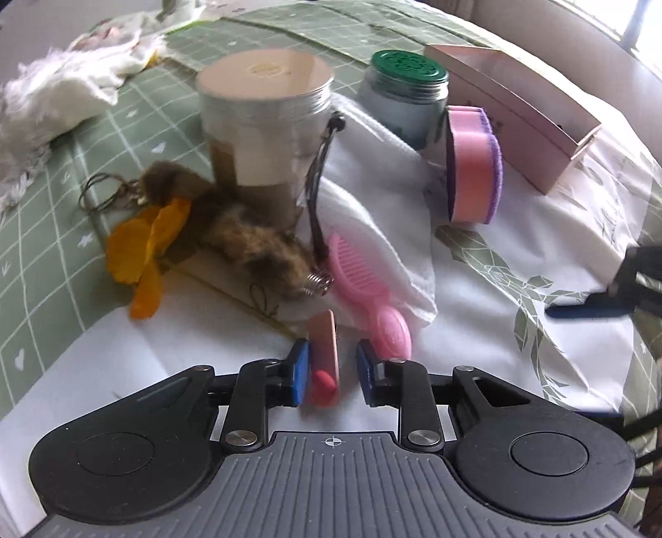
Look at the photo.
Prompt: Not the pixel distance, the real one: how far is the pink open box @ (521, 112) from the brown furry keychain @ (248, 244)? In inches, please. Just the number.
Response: 10.6

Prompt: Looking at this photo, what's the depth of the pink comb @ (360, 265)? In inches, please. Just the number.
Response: 6.8

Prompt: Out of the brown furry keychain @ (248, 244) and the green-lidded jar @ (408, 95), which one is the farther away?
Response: green-lidded jar

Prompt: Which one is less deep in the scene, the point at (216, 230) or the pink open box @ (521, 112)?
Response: point at (216, 230)

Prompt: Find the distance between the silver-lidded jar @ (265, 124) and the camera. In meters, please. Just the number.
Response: 0.127

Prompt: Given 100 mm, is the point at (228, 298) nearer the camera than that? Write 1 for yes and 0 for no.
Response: 0

